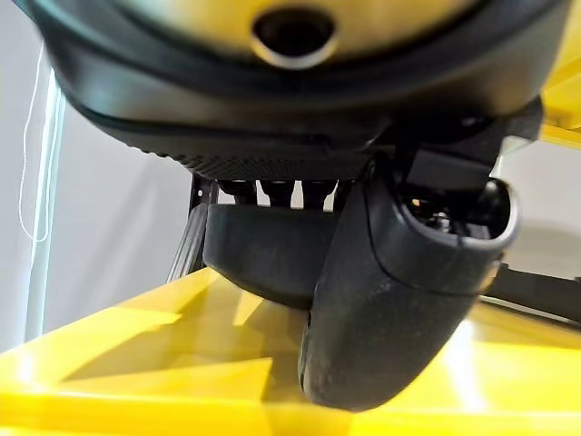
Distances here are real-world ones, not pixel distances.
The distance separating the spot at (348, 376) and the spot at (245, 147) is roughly 6.6 cm.
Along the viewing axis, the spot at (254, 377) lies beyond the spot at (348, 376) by 2.4 cm.
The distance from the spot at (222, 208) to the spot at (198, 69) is 6.2 cm.
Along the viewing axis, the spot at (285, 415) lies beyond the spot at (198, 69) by 3.6 cm.
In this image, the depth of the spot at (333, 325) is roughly 7.2 cm.
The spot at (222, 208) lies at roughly 10.7 cm from the camera.
